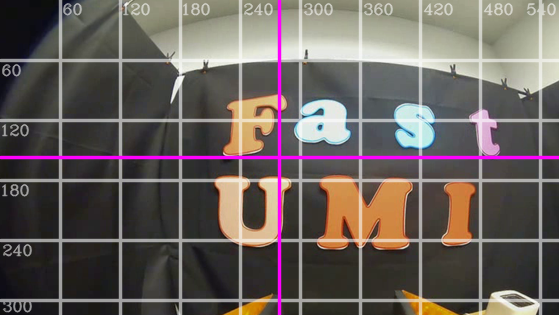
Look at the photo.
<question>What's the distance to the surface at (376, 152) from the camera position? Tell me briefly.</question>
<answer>Roughly 0.888 m from the viewpoint.</answer>
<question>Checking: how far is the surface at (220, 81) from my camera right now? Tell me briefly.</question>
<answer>1.193 m from the camera.</answer>
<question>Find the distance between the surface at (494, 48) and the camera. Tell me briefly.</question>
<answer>Maybe 1.494 m.</answer>
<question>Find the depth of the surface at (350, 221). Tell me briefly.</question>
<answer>0.828 m or so.</answer>
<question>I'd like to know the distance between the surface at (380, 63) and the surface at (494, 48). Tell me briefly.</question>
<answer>The distance is about 2.026 m.</answer>
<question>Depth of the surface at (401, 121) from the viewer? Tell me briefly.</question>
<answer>It's 0.895 m away.</answer>
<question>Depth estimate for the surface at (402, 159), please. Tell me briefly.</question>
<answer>Roughly 0.848 m.</answer>
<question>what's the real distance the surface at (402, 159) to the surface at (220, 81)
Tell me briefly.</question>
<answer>It comes to 1.001 m.</answer>
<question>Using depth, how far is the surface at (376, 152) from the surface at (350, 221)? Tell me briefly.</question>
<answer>Just about 0.330 m.</answer>
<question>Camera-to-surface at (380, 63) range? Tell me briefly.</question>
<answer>Somewhere near 0.998 m.</answer>
